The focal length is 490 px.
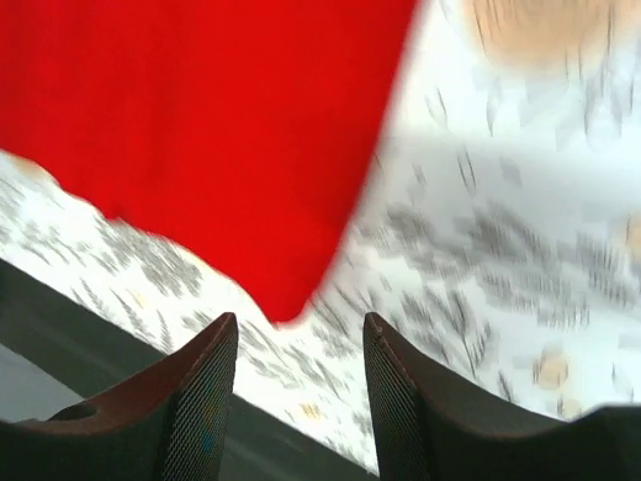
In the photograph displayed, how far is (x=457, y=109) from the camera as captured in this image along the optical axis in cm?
15.6

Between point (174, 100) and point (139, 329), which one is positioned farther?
point (139, 329)

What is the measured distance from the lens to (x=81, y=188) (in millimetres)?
262

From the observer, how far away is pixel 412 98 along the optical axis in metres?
0.161

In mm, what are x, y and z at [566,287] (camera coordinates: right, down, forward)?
(82, 16, 164)

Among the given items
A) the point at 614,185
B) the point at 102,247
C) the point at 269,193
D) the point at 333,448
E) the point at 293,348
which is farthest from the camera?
the point at 102,247

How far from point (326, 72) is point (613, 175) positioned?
95mm

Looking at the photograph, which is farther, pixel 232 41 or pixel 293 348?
pixel 293 348

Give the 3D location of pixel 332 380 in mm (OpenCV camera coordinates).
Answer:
(6, 71, 242)

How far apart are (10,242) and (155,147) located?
211mm

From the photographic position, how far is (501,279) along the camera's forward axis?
0.571 feet

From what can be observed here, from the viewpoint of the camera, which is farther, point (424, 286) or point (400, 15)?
point (424, 286)

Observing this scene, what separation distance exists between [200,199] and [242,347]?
9.2 cm

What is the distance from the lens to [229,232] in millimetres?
222

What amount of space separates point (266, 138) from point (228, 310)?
0.349ft

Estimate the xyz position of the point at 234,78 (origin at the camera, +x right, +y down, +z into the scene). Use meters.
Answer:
(-0.033, -0.062, 0.186)

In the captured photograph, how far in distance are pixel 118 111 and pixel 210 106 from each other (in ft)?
0.186

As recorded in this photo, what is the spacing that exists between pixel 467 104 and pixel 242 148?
3.54 inches

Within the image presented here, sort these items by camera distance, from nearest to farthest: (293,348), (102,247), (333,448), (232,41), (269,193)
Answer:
1. (232,41)
2. (269,193)
3. (293,348)
4. (333,448)
5. (102,247)

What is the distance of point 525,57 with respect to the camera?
0.141m

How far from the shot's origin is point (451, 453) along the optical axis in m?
0.058

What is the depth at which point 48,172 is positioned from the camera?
0.273m

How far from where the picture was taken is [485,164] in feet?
0.523
